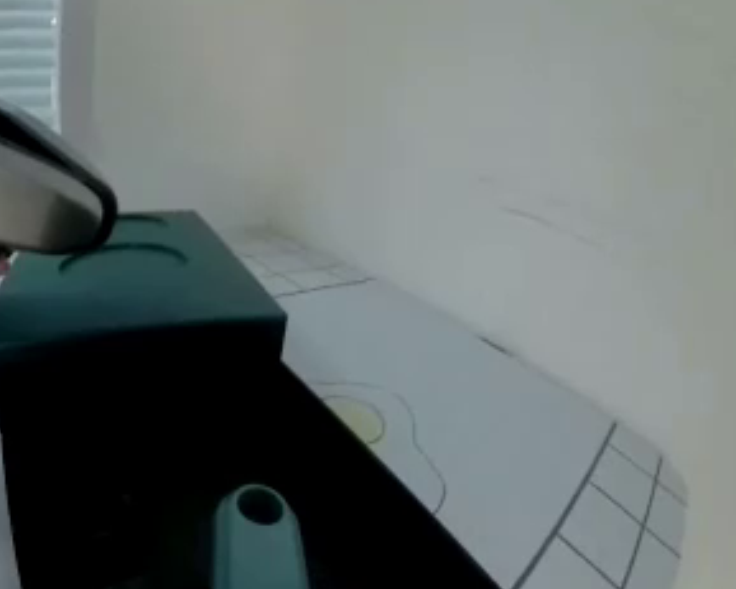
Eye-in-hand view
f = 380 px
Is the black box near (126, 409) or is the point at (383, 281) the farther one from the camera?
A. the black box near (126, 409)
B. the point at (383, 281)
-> B. the point at (383, 281)
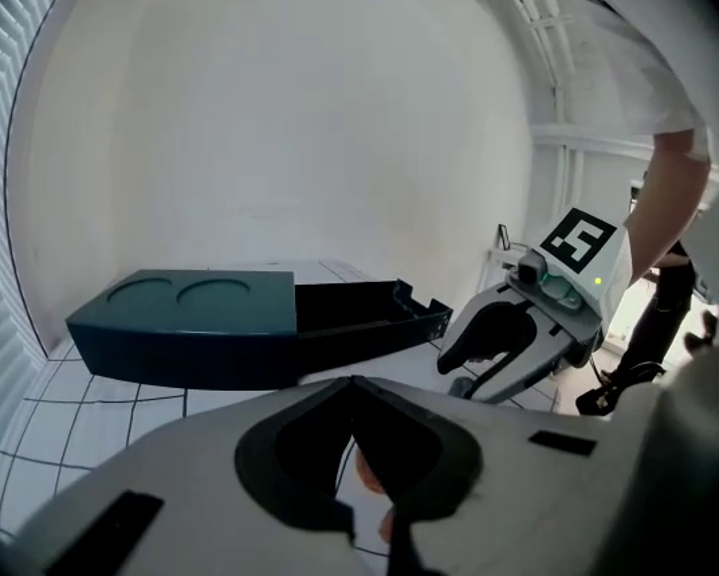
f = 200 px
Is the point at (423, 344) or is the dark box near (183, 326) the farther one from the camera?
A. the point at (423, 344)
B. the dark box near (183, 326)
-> A. the point at (423, 344)
